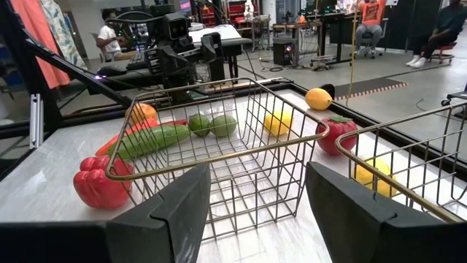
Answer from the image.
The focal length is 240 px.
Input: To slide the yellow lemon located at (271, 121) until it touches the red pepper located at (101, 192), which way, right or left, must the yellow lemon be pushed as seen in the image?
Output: left
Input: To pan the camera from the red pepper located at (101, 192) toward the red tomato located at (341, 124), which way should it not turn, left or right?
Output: left
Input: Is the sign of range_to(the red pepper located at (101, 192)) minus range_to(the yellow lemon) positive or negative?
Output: negative
